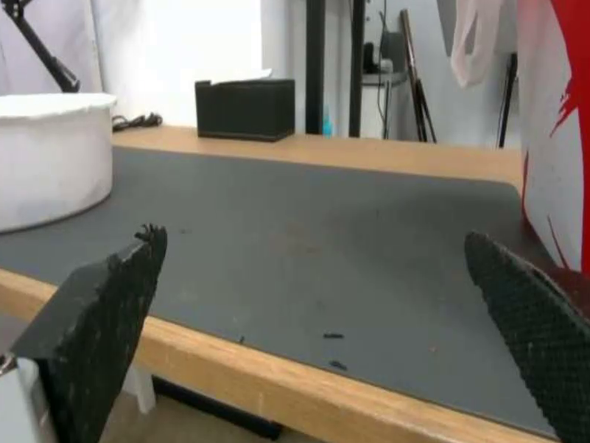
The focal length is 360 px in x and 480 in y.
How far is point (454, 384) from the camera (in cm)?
21.2
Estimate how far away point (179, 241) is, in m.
0.383
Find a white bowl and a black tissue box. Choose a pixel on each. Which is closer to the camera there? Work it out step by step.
White bowl: at (18, 163), depth ≈ 35.6 cm
Black tissue box: at (246, 110), depth ≈ 78.1 cm
Compare the depths: 35.6 < 78.1
Closer: white bowl
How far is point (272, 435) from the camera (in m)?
1.235
